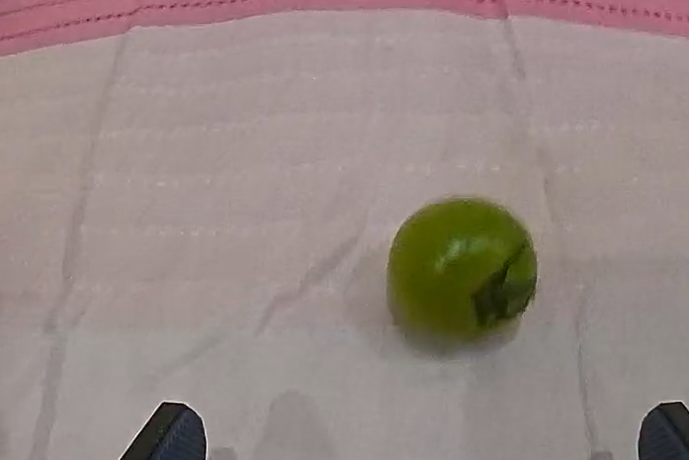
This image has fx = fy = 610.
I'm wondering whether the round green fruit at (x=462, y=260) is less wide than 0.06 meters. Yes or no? yes
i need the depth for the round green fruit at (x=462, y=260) Around 140 millimeters.
